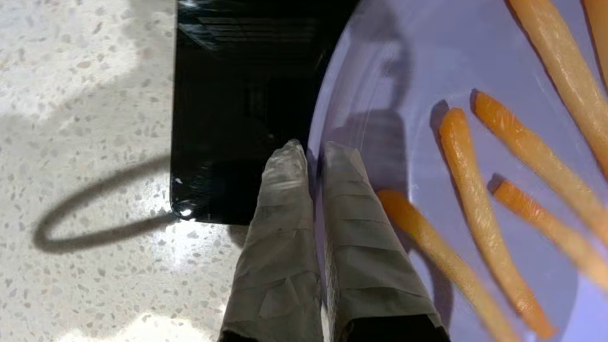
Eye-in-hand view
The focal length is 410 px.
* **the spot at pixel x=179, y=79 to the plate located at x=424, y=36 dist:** 9.3 centimeters
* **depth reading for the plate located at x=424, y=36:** 15.3 centimeters
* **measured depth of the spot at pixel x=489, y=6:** 15.3 centimeters
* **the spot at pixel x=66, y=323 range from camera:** 17.2 centimeters
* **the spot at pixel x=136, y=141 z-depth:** 16.4 centimeters
